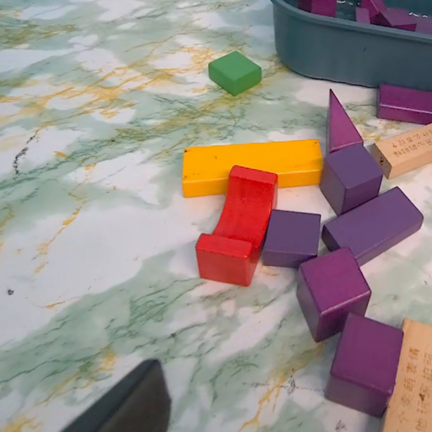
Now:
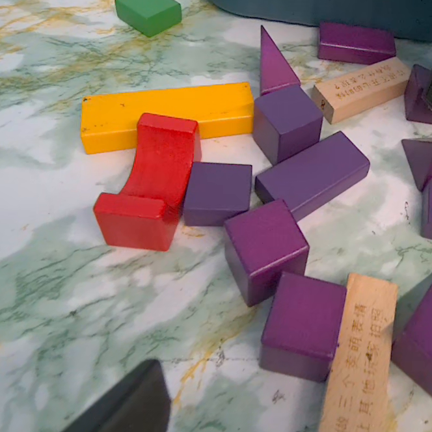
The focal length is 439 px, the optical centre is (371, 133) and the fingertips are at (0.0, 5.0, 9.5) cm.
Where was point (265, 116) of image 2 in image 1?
[333, 172]
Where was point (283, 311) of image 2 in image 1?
[349, 348]
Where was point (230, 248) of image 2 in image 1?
[303, 288]
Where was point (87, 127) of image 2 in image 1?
[187, 175]
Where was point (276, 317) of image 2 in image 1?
[343, 353]
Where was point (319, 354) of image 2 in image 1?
[380, 389]
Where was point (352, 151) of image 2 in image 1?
[407, 206]
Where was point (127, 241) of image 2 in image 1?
[217, 275]
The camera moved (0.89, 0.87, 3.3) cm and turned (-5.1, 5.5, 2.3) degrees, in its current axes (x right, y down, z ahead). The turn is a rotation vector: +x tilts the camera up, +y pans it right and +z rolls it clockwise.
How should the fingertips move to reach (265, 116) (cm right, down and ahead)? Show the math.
In image 1: (333, 172)
Lens distortion: small
Without the rotation = (333, 172) rotated by (5.1, -5.5, -2.3) degrees = (291, 135)
Disparity in x = 291 - 265 = 26 px
Pixels from centre = 291 - 371 = -80 px
Depth = (focal length * move right - pixels from centre * move ahead) / disparity = (439 * 0.89 - (-80) * 3.3) / 26 = (390.71 - (-264)) / 26 = 654.71 / 26 = 25.2 cm
Right of the camera = (x - centre x) * depth / focal length = (265 - 371) * 25.2 / 439 = -6.1 cm
Down from the camera = (y - centre y) * depth / focal length = (116 - 133) * 25.2 / 439 = -1.0 cm
From the fingertips = (right, down, depth) - fingertips = (-6.1, -1.0, 25.2) - (0.0, 5.0, 9.5) = (-6.1, -6.0, 15.7) cm
Between the fingers? no
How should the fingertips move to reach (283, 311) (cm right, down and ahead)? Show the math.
In image 1: (349, 348)
Lens distortion: small
Without the rotation = (349, 348) rotated by (5.1, -5.5, -2.3) degrees = (316, 305)
Disparity in x = 316 - 283 = 33 px
Pixels from centre = 316 - 371 = -55 px
Depth = (focal length * move right - pixels from centre * move ahead) / disparity = (439 * 0.89 - (-55) * 3.3) / 33 = (390.71 - (-181.5)) / 33 = 572.21 / 33 = 17.3 cm
Right of the camera ~ -3.5 cm
Down from the camera ~ 6.6 cm
From the fingertips = (right, down, depth) - fingertips = (-3.5, 6.6, 17.3) - (0.0, 5.0, 9.5) = (-3.5, 1.6, 7.8) cm
Between the fingers? no
